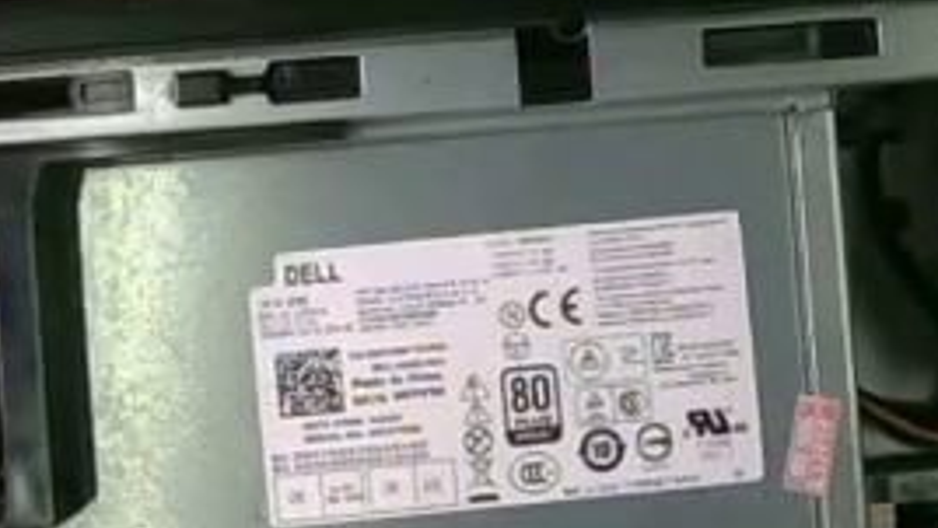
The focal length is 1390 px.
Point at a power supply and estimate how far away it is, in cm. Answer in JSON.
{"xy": [449, 382], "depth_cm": 21.5}
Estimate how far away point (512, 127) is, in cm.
21.4
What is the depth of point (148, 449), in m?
0.213
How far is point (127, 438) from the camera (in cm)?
21.3
